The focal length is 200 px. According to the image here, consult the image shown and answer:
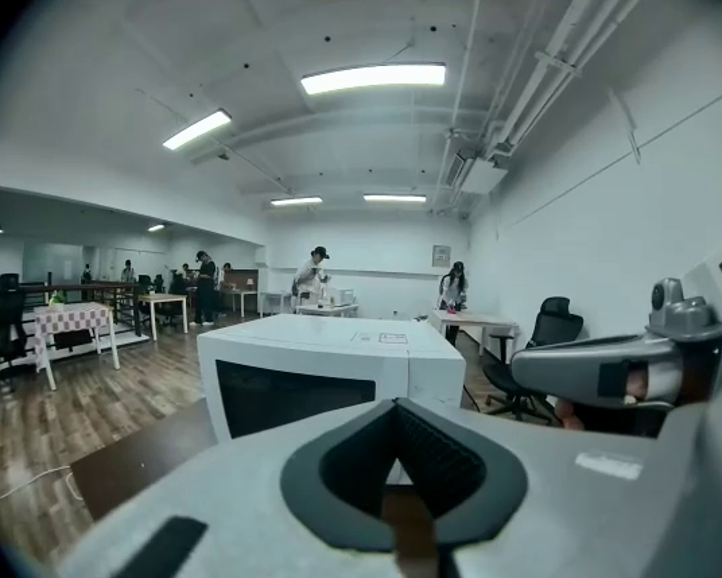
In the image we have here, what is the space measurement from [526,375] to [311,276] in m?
3.141

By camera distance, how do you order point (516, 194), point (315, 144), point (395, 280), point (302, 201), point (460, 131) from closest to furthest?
point (460, 131)
point (516, 194)
point (315, 144)
point (302, 201)
point (395, 280)

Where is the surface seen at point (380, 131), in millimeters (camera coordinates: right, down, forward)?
(234, -2439, 2721)

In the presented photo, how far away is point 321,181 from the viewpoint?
172.67 inches

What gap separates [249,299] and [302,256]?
2171 millimetres

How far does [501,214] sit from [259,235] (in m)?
5.773

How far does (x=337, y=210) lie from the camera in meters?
5.394

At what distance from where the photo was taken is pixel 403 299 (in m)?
5.270

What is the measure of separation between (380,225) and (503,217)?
307.3 cm

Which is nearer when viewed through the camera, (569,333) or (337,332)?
(337,332)

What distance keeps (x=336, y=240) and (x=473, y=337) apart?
4.164 meters

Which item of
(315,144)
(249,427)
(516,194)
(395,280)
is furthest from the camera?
(395,280)

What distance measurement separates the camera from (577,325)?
1.080 metres

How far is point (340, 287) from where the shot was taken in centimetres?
555.8

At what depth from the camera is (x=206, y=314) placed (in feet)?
14.022

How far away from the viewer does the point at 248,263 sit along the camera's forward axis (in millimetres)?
5922

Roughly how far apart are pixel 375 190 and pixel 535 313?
4.049 meters

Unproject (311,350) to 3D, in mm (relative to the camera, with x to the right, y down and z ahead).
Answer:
(-70, 86, 278)

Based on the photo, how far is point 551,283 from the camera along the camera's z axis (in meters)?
1.579

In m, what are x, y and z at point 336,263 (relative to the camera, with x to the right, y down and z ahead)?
(-0.673, -0.691, 5.489)

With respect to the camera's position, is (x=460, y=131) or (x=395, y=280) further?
(x=395, y=280)

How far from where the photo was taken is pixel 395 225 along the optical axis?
5.148 metres

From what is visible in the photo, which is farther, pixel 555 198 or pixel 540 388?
pixel 555 198
